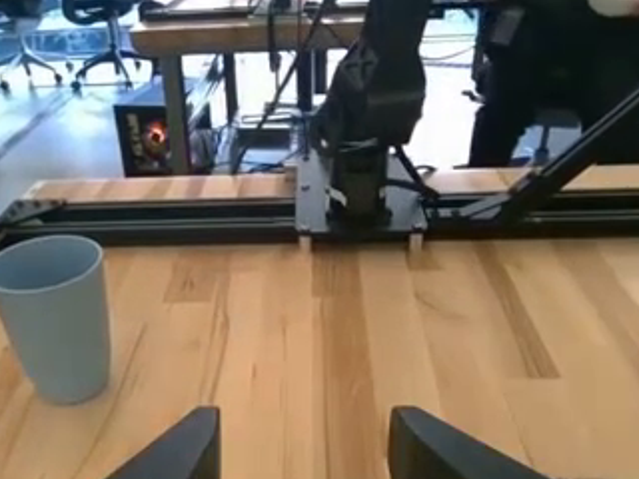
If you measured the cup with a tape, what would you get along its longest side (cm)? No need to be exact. 12cm
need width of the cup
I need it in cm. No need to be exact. 7cm
